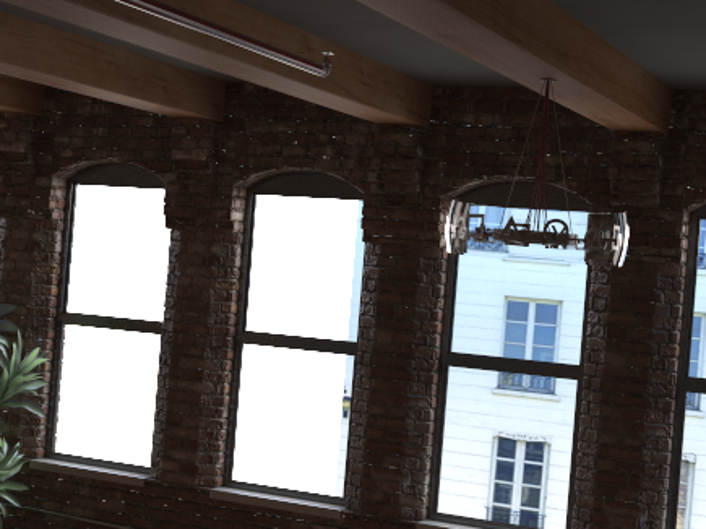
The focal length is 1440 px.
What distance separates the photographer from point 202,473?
9566mm

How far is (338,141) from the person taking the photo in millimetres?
9185

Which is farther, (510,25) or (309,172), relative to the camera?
(309,172)

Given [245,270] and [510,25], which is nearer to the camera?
[510,25]

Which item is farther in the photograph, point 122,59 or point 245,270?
point 245,270

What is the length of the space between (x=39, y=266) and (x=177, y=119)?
63.4 inches

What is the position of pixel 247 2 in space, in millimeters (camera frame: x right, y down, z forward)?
(-487, -1207, 6596)

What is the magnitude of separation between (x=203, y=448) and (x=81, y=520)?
42.1 inches

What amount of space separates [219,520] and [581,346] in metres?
2.66

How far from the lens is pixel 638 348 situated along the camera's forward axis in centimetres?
841

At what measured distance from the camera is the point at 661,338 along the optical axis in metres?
8.39

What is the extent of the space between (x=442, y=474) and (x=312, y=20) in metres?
3.35

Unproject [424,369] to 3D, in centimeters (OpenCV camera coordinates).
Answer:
(44, 65, 898)

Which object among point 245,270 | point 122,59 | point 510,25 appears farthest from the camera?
point 245,270

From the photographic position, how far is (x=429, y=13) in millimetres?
5107

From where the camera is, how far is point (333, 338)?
30.8 ft

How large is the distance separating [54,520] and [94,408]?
83 centimetres

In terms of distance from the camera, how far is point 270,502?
932 centimetres

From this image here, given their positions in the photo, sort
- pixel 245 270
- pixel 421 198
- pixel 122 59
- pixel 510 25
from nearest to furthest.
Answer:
pixel 510 25, pixel 122 59, pixel 421 198, pixel 245 270

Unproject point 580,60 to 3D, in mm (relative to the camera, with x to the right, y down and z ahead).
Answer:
(1023, -920, 6537)

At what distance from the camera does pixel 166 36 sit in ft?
19.9

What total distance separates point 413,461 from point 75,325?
2.76 metres

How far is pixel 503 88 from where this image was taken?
876cm
